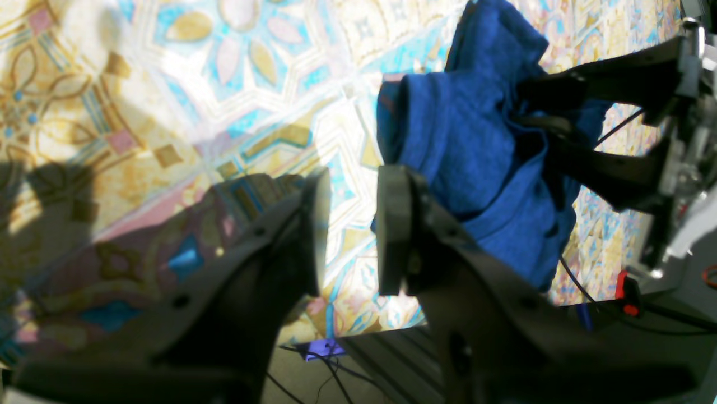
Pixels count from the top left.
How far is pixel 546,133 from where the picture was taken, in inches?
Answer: Approximately 8.6 in
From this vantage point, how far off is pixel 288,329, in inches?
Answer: Approximately 6.6 in
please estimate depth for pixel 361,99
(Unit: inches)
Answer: Approximately 6.8 in
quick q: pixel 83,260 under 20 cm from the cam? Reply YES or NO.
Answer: YES
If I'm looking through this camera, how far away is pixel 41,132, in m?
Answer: Approximately 0.099 m
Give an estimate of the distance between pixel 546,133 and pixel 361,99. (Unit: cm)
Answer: Approximately 14.2 cm
